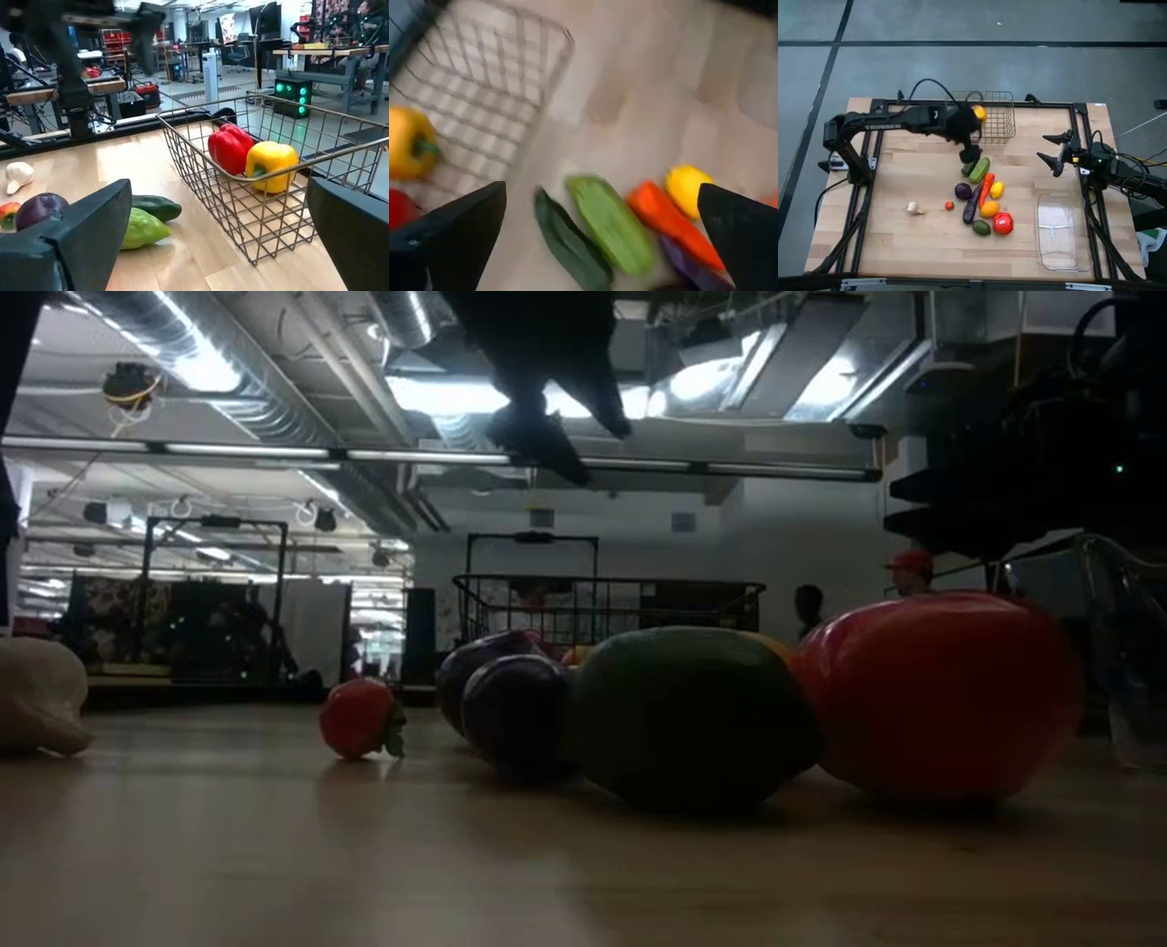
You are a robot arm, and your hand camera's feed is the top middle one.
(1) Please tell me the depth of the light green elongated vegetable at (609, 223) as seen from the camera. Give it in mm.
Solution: 276 millimetres
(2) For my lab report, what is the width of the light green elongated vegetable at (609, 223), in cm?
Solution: 4.9 centimetres
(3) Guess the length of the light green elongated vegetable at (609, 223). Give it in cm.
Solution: 12.6 centimetres
